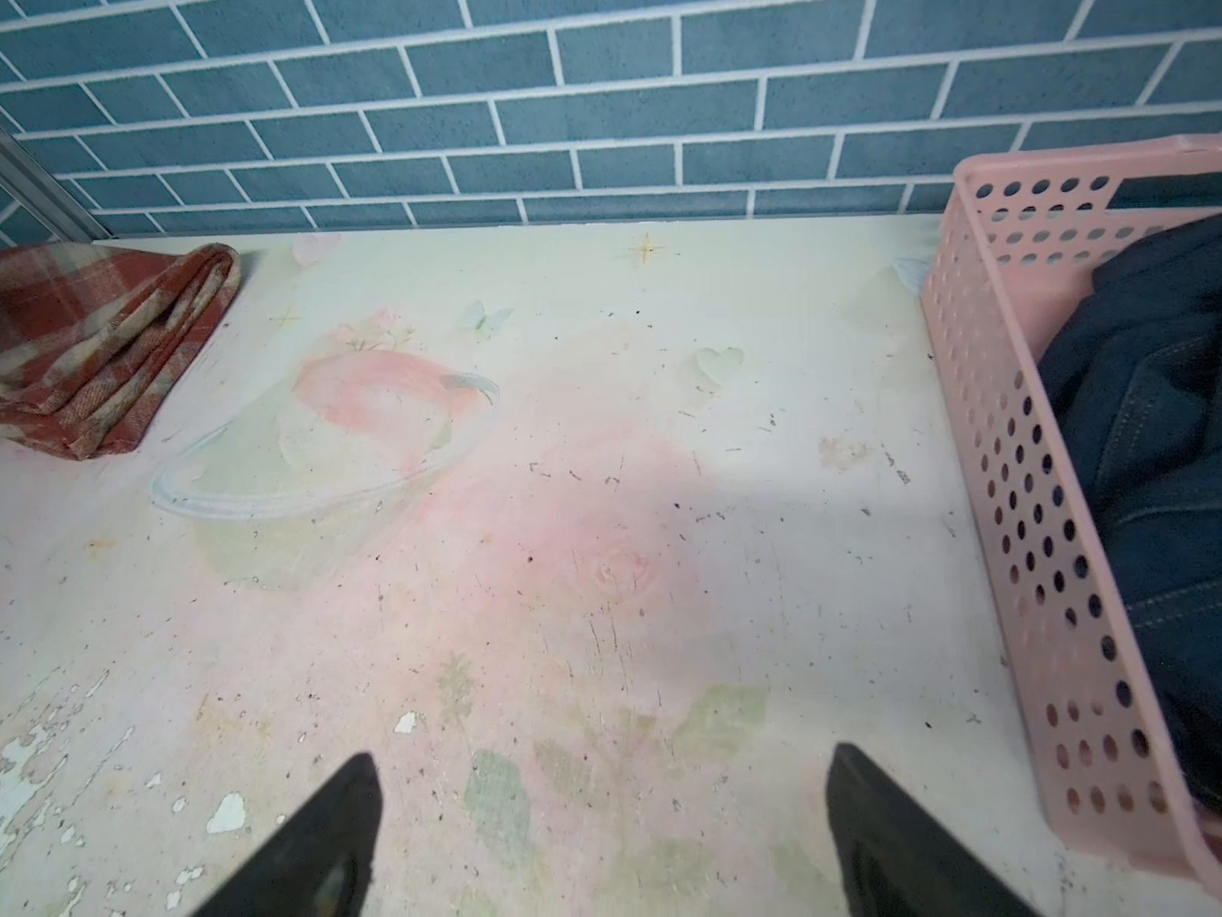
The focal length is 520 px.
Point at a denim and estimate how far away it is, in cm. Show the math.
Position in the image: (1181, 358)
Opposite edges: (1177, 228), (1177, 749)
Size in pixels = 749 - 228 = 521 px
Actual size ~ 27.4 cm
Distance from the camera = focal length * actual size / size in pixels = 520 * 27.4 / 521 = 27.3 cm
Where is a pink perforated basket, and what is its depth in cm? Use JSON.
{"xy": [1028, 231], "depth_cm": 32.7}
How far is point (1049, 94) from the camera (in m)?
0.361
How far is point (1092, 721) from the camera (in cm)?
19.6
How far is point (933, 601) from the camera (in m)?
0.272
